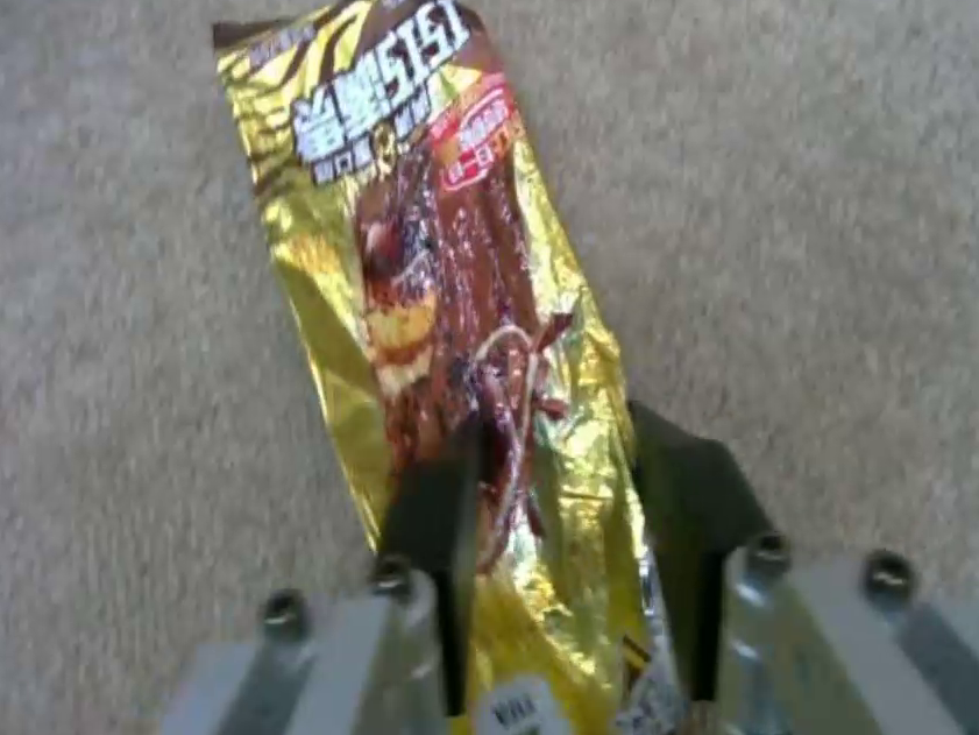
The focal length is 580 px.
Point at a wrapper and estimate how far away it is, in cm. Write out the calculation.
Position in the image: (433, 280)
Edges: (337, 445), (618, 357)
Span in pixels = sqrt((618 - 337)**2 + (445 - 357)**2) = 294 px
Actual span ~ 6.2 cm
Distance = focal length * actual span / span in pixels = 580 * 6.2 / 294 = 12.2 cm
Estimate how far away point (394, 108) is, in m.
0.138
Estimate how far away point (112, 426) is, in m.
0.146
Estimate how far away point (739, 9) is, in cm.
17.9
